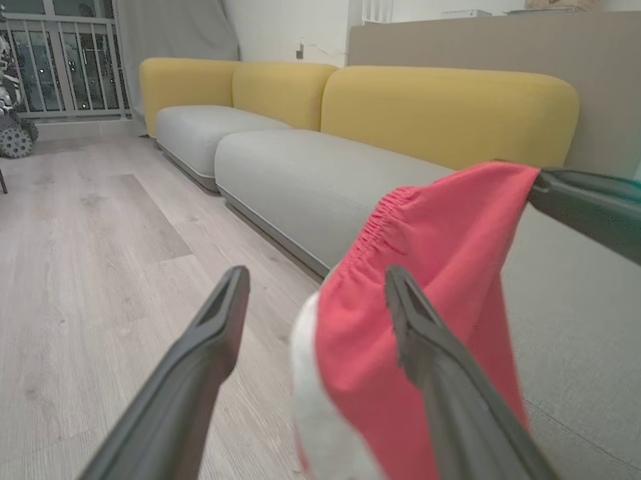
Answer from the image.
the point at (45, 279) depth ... 3.7 feet
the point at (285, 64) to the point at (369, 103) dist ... 2.9 feet
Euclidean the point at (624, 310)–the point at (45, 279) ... 4.8 feet
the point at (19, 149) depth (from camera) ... 8.0 feet
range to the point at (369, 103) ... 5.3 feet
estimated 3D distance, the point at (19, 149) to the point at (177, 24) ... 5.4 feet
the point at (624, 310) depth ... 1.6 feet
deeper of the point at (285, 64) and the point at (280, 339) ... the point at (285, 64)
